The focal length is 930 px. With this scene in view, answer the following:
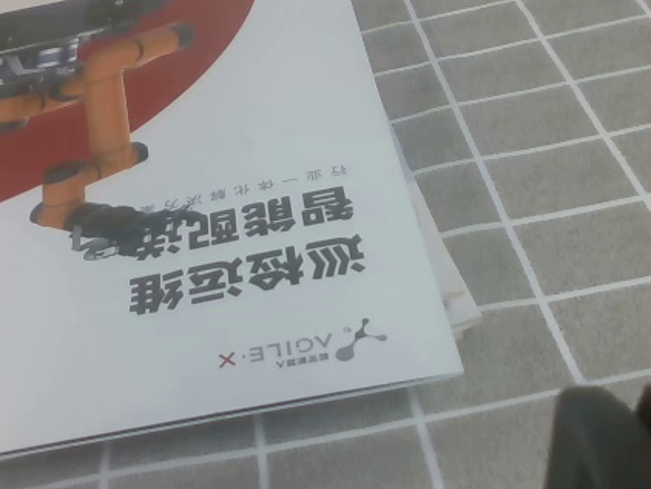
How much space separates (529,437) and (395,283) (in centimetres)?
6.1

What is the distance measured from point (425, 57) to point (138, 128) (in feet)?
0.441

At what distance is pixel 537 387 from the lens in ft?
0.917

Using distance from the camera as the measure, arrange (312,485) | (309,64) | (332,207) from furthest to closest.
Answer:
(309,64) → (332,207) → (312,485)

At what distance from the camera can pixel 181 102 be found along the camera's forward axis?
15.39 inches

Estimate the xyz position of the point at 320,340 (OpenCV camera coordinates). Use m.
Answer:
(-0.002, 0.029, 0.278)

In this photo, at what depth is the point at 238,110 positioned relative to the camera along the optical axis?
14.92 inches

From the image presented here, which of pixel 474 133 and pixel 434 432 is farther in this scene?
pixel 474 133

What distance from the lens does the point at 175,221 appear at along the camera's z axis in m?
0.332

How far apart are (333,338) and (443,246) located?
0.064m

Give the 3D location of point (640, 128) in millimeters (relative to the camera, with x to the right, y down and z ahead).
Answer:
(119, -44, 366)

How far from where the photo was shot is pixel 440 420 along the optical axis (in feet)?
0.902

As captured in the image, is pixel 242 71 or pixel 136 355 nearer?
pixel 136 355

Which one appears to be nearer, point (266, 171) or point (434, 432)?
point (434, 432)

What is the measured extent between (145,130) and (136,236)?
0.067m

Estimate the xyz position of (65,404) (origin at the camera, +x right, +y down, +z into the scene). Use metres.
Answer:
(-0.078, 0.048, 0.274)

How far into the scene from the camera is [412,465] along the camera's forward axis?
26.4 centimetres

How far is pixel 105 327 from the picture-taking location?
0.971 ft

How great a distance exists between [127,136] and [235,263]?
9.8 cm

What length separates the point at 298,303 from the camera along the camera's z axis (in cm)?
29.1

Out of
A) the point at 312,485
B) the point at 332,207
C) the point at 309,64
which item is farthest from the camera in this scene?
the point at 309,64

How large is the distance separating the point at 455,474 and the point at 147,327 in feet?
0.346

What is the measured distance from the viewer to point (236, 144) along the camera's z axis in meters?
0.362
